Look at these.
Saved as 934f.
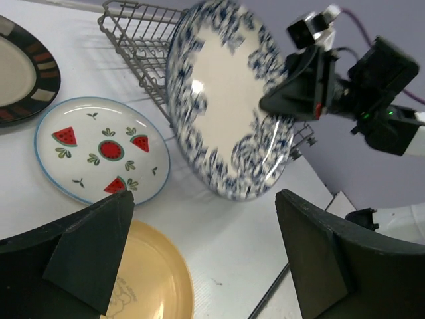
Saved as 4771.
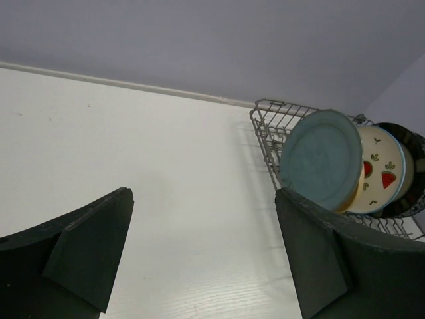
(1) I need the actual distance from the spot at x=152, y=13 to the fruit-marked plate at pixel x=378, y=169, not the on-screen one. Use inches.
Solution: 24
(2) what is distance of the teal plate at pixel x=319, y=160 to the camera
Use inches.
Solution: 21
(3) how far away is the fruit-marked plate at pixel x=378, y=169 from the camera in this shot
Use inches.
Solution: 22
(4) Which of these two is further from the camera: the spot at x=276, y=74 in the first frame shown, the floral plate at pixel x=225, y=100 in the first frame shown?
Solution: spot at x=276, y=74 in the first frame shown
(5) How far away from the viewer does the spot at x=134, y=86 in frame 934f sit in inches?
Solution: 21
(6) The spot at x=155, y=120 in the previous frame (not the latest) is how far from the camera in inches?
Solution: 21
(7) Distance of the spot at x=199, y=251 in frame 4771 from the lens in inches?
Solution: 17
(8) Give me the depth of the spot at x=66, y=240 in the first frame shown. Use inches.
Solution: 3
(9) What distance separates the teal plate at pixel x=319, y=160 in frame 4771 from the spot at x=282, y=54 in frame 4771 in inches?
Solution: 13
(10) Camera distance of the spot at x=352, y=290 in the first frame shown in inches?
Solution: 3
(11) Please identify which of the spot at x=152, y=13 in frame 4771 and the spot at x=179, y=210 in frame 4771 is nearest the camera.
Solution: spot at x=179, y=210 in frame 4771
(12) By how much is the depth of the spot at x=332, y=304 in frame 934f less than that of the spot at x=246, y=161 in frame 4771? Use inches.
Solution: 21
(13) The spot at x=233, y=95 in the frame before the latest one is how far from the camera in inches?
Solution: 12
